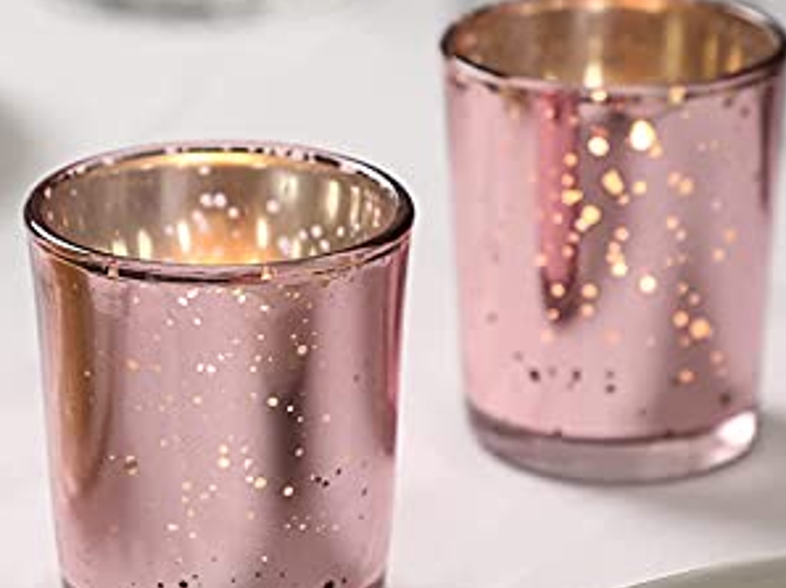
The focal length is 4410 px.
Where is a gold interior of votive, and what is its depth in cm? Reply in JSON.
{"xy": [220, 206], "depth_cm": 66.2}
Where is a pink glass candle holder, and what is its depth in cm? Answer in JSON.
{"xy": [222, 399], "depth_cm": 62.8}
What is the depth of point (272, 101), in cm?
88.5
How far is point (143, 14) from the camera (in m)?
0.944
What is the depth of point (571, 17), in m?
0.719
